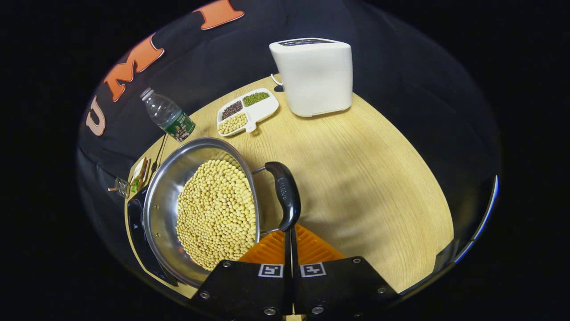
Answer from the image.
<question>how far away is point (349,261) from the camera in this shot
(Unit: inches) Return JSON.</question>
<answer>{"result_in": 2.5}</answer>
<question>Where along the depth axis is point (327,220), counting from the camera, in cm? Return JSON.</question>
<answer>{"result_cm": 15.1}</answer>
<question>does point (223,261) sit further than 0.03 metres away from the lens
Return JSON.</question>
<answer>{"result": true}</answer>
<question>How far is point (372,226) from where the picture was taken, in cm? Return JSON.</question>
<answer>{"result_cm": 13.1}</answer>
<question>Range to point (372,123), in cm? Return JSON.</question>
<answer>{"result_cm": 18.8}</answer>
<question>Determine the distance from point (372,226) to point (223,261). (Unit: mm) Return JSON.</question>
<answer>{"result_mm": 151}</answer>
